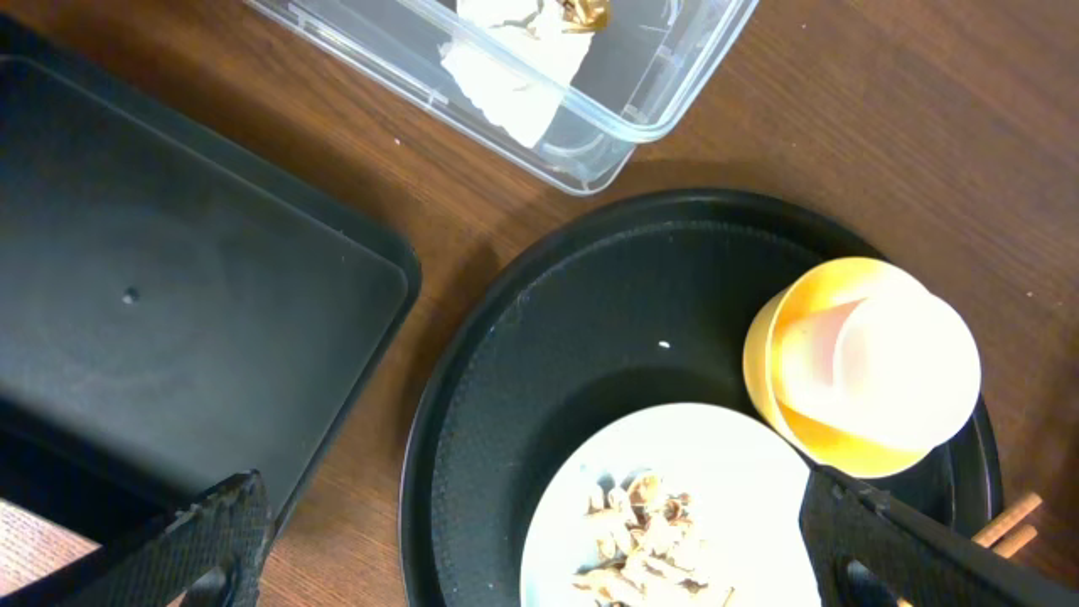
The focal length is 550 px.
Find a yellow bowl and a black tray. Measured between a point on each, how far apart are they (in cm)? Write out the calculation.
Yellow bowl: at (848, 279), depth ≈ 30.2 cm
Black tray: at (661, 270), depth ≈ 33.4 cm
Gap in the image plane ≈ 9.7 cm
Depth gap = 33.4 - 30.2 = 3.2 cm
Distance = √(gap in the image plane² + depth gap²) = √(9.7² + 3.2²) = 10.2 cm
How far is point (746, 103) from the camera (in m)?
0.36
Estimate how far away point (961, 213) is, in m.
0.38
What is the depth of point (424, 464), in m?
0.30
